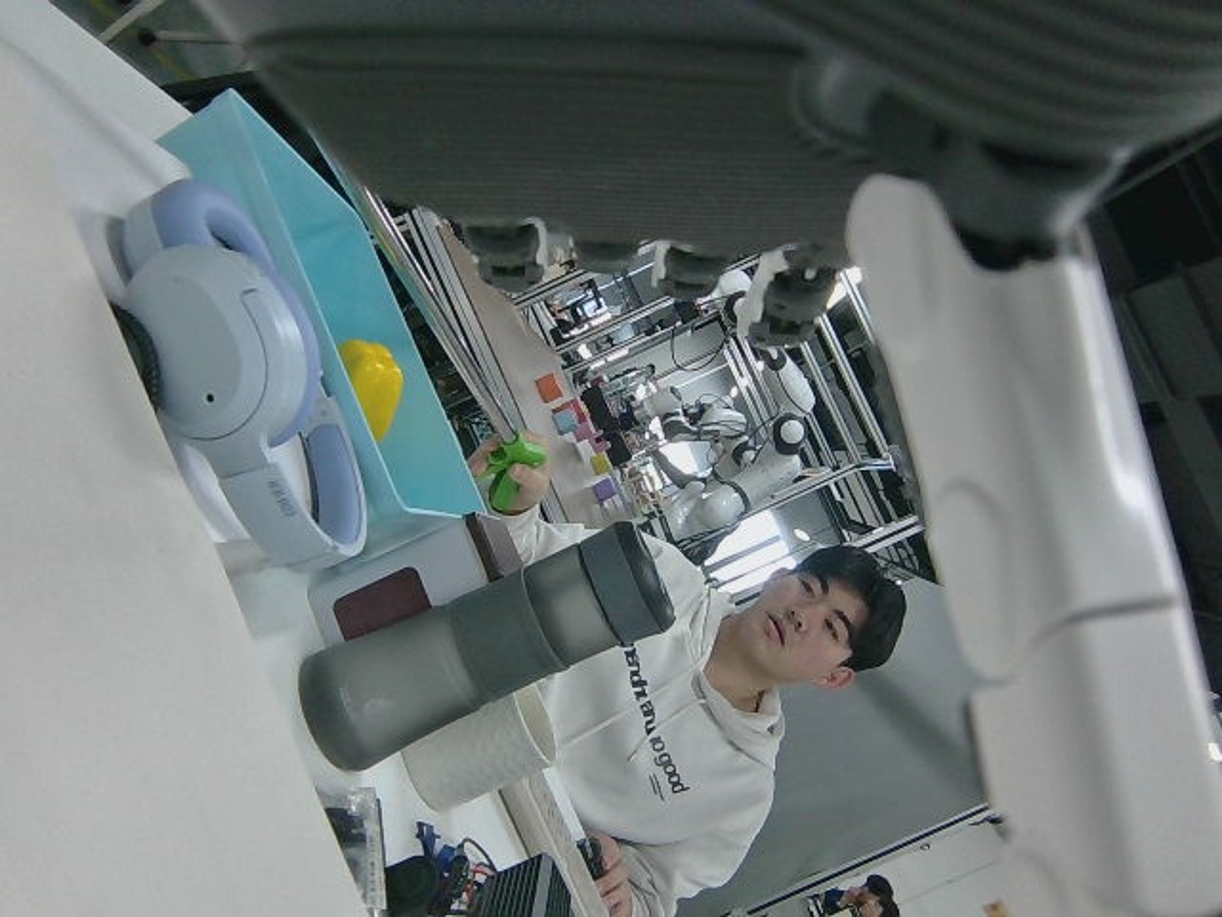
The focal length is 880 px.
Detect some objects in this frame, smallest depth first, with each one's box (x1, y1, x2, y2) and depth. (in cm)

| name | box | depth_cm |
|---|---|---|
| blue headphones | [120, 180, 367, 569] | 36.6 |
| clear plastic package | [319, 787, 388, 915] | 49.3 |
| gray bottle | [298, 522, 674, 770] | 53.7 |
| white paper cup | [401, 686, 556, 812] | 63.7 |
| yellow toy | [338, 338, 403, 441] | 68.8 |
| light blue storage bin | [160, 92, 483, 522] | 78.9 |

